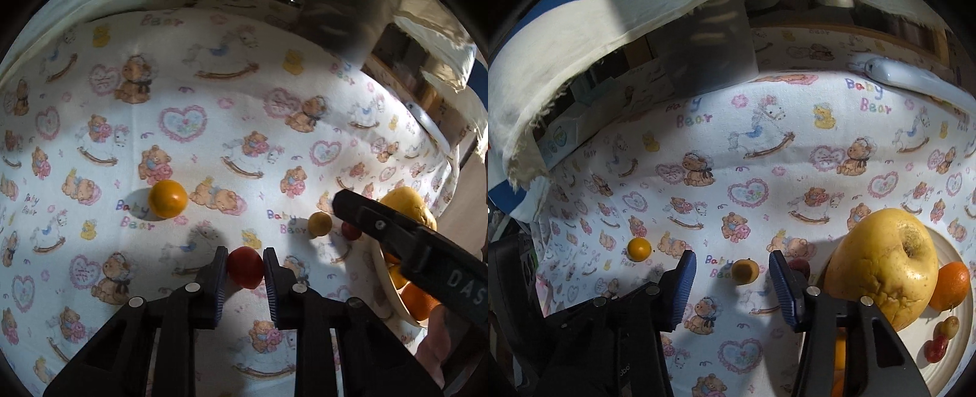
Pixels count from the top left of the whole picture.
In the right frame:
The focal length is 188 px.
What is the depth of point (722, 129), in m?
0.123
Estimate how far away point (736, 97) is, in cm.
11.0
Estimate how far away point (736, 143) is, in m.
0.130
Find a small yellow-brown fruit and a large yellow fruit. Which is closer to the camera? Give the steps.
Small yellow-brown fruit: pixel (745, 271), depth ≈ 15.3 cm
Large yellow fruit: pixel (884, 263), depth ≈ 6.8 cm
Comparison: 6.8 < 15.3
Closer: large yellow fruit
